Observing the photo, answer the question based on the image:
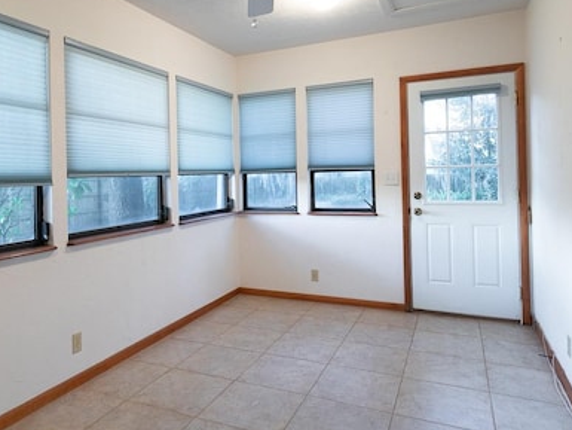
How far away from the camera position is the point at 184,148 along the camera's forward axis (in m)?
3.71

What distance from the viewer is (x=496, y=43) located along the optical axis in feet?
12.4

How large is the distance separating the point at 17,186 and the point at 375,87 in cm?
315

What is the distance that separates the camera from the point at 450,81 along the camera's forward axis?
3927 mm

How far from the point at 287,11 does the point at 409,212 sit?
6.81 ft

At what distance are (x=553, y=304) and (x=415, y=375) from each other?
3.29 feet

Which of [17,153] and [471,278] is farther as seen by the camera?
[471,278]

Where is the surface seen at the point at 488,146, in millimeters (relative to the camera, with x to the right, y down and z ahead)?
(1679, -600, 3897)

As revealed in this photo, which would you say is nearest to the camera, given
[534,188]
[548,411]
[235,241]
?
[548,411]

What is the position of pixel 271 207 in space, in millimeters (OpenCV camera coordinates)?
(-180, -93, 4644)

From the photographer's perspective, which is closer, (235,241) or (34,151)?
(34,151)

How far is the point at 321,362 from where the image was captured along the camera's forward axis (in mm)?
3123

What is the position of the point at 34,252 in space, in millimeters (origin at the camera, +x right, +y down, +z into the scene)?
(-1406, 209, 2262)

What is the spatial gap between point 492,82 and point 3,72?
12.1ft

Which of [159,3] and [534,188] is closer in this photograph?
[159,3]

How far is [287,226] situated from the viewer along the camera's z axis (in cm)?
451

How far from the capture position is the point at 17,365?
2.23 m

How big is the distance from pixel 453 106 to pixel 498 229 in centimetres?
111

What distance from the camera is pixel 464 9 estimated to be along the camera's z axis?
3.58 m

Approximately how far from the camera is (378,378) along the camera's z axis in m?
2.92

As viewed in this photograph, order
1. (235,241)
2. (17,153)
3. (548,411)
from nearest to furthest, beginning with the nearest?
(17,153), (548,411), (235,241)

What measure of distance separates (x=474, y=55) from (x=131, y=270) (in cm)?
334

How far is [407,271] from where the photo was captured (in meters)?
4.19
